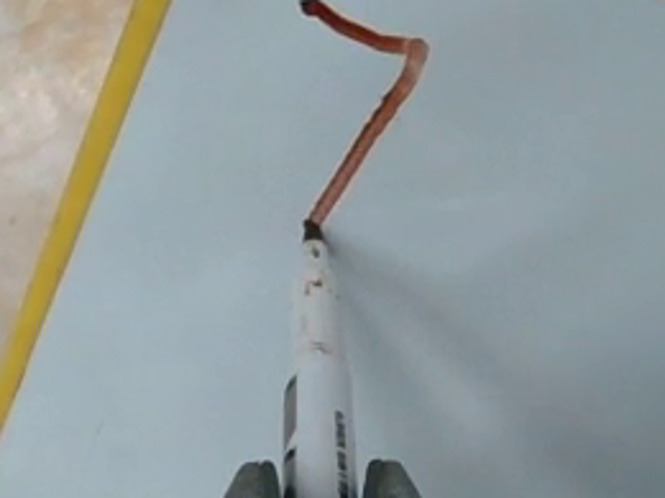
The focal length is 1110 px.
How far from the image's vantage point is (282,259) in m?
0.195

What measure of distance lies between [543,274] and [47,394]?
0.128 meters

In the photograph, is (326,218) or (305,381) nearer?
(305,381)

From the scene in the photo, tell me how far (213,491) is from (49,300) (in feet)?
0.176

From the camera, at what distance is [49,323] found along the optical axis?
0.774ft

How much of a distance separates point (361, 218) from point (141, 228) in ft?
0.161

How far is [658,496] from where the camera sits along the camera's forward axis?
0.178 metres

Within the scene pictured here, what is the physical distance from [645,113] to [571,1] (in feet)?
0.059

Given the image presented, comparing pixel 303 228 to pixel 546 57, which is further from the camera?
pixel 303 228

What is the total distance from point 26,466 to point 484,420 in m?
0.130

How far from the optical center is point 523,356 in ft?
0.584

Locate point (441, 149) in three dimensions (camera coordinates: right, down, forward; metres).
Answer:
(0.017, -0.015, 0.168)

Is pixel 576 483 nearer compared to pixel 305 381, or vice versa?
pixel 305 381

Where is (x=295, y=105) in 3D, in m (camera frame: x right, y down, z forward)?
(-0.006, -0.022, 0.179)

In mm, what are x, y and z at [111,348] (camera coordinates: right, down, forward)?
(-46, 21, 230)

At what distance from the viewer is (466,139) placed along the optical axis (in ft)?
0.541

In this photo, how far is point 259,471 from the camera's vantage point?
133mm

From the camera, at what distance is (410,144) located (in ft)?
0.559

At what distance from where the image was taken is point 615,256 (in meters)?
0.161

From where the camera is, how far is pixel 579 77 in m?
0.151

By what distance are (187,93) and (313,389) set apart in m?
0.063
